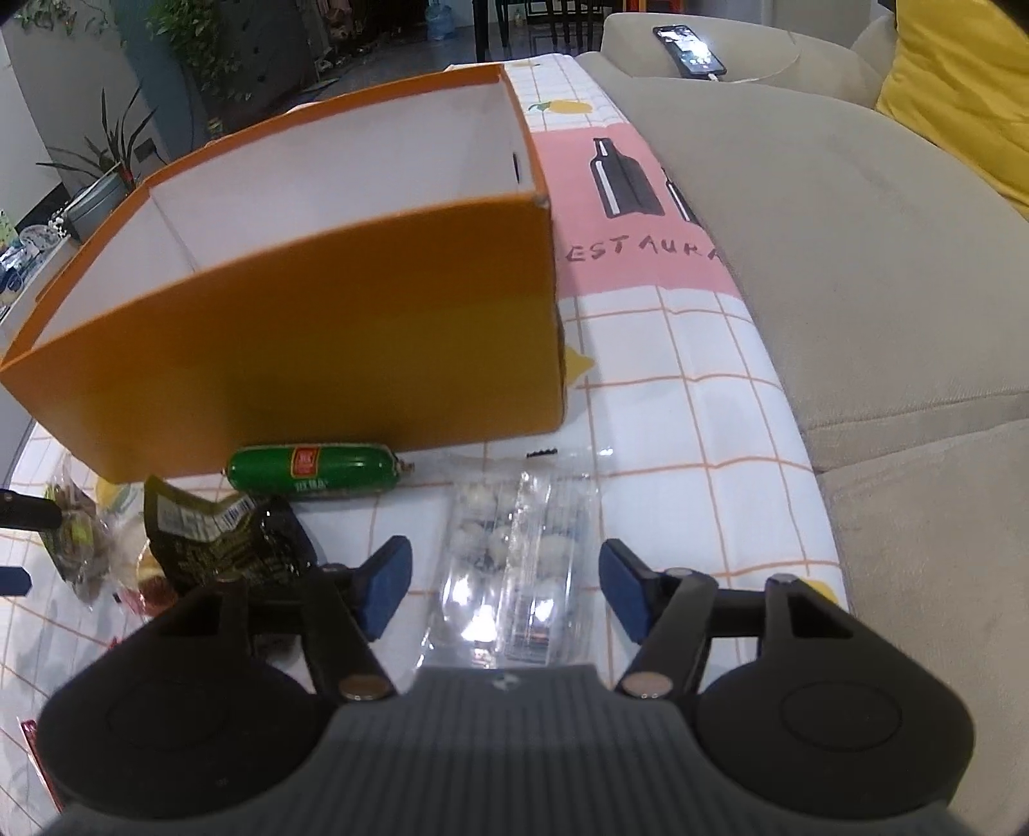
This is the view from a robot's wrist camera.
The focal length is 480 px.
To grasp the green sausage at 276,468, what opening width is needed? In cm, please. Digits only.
2

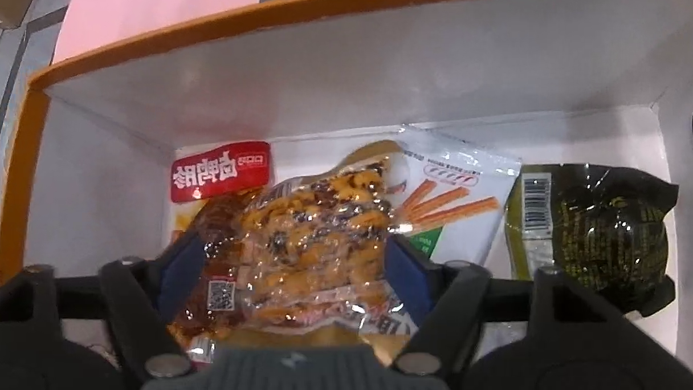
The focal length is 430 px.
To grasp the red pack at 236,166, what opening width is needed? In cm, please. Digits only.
3

